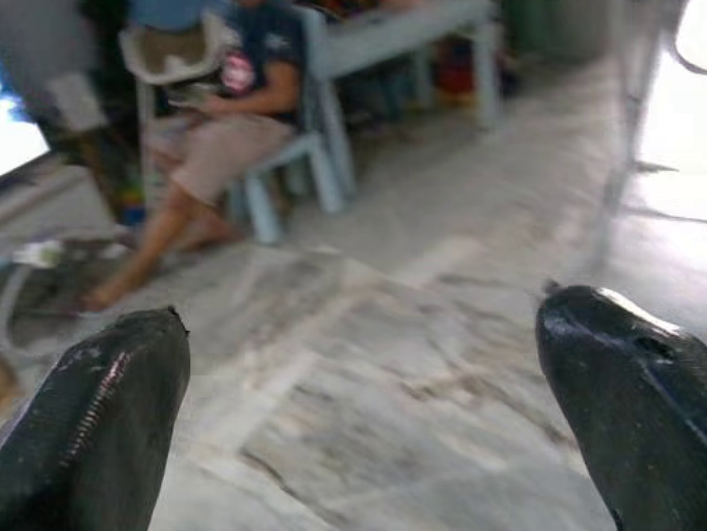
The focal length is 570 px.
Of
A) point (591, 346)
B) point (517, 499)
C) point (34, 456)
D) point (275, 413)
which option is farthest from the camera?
point (275, 413)

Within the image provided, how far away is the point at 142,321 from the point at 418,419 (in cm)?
107.4

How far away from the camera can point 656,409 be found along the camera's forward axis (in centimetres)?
7.0

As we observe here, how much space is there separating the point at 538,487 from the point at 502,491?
5.9cm

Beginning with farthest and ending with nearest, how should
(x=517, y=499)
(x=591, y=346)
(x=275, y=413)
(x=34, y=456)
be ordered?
(x=275, y=413) > (x=517, y=499) > (x=591, y=346) > (x=34, y=456)

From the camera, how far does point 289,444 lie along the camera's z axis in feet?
3.680

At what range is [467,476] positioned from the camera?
3.215 ft

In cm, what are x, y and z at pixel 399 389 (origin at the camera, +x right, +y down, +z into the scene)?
(9.6, 26.1, 118.1)

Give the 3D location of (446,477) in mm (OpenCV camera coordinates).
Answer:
(164, 373, 988)

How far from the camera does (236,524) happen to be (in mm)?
997

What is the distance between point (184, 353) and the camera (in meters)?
0.102

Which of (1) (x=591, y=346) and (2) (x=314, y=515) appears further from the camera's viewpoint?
(2) (x=314, y=515)

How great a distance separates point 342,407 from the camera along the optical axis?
117.3cm

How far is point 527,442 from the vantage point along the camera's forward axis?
1012mm

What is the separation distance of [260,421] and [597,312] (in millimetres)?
1173

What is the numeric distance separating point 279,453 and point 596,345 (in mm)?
1102

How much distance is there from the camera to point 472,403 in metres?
1.109

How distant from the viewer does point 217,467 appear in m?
1.114

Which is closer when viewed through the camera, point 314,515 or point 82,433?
point 82,433

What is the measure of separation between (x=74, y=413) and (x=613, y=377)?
0.069m

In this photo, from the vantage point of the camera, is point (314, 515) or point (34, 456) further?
point (314, 515)

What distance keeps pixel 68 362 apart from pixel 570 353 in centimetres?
7.4

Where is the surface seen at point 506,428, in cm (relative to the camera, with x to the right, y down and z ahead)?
(28.2, 30.2, 104.6)
